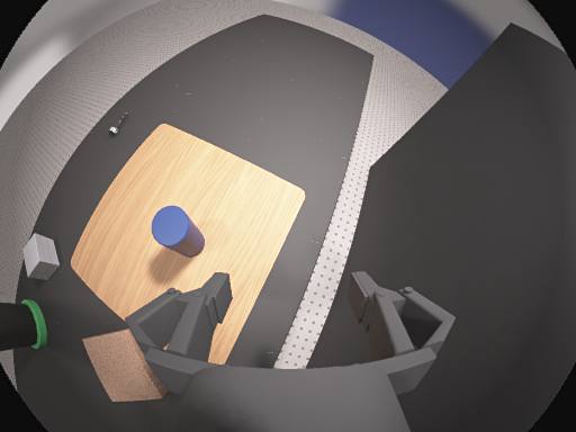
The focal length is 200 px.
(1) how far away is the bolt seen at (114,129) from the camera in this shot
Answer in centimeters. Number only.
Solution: 23.9
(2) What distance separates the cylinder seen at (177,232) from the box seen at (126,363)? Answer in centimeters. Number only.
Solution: 19.6
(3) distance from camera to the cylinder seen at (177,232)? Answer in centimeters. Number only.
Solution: 15.8
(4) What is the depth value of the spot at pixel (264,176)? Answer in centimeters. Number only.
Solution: 28.8
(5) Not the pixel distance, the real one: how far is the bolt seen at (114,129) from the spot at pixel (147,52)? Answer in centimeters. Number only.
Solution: 212.3
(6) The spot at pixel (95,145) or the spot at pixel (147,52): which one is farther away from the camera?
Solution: spot at pixel (147,52)
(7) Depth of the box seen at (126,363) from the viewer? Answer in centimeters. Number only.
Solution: 14.0
